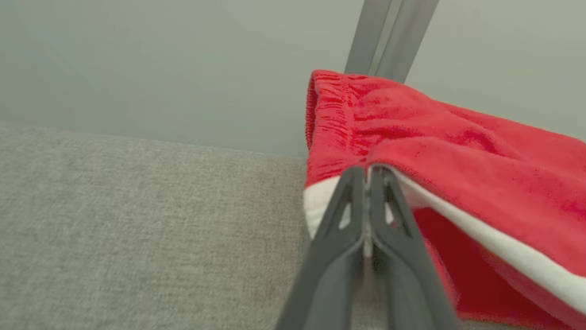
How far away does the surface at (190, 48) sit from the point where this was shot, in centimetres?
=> 45
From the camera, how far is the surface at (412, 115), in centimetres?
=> 18
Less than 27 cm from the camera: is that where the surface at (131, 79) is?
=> no
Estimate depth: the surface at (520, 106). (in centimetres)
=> 48
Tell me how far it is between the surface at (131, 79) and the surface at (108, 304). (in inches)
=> 16
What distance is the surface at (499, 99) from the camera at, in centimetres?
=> 47
